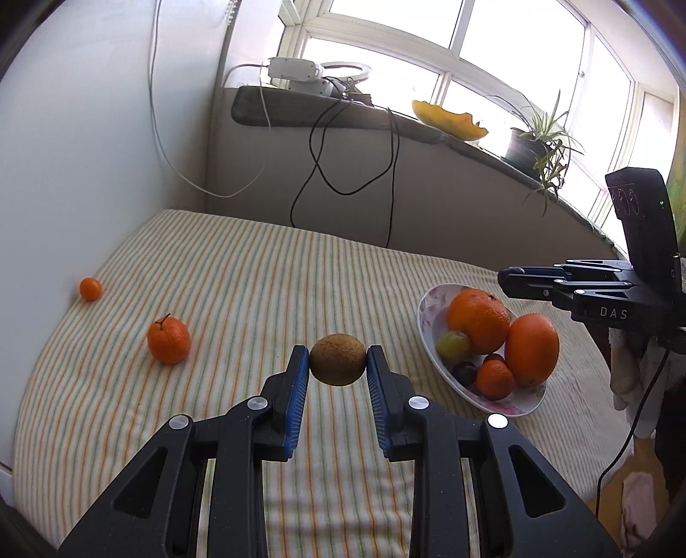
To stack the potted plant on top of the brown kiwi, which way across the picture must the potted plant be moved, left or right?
left
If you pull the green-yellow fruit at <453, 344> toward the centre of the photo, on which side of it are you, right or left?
left
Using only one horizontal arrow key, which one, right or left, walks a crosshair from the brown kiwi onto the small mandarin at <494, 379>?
right
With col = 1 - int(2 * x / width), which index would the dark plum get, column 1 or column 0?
column 0
